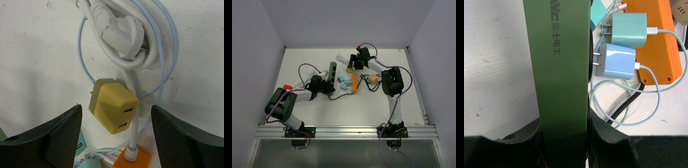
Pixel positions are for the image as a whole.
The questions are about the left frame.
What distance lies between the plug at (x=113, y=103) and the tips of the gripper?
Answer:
6 millimetres
